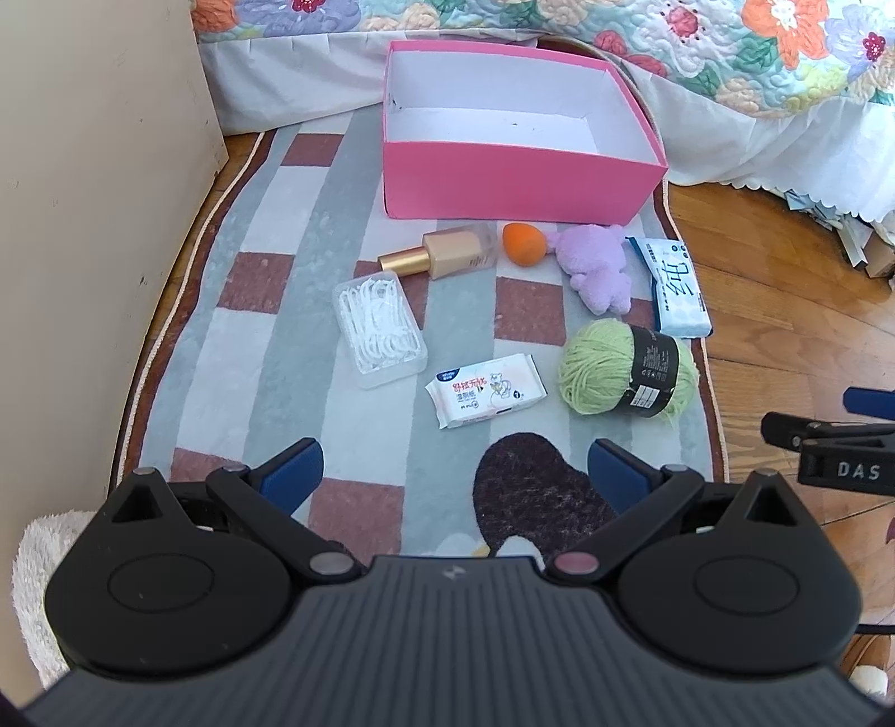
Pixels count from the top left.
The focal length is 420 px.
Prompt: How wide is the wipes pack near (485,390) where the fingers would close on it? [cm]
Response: about 4.4 centimeters

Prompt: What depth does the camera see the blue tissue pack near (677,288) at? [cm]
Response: about 40.8 centimeters

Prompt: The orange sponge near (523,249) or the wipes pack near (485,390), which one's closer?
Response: the wipes pack

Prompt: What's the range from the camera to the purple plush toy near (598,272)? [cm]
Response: about 38.7 centimeters

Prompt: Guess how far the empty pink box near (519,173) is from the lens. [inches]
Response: about 14.5 inches

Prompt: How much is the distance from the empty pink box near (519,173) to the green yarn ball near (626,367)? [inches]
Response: about 8.1 inches

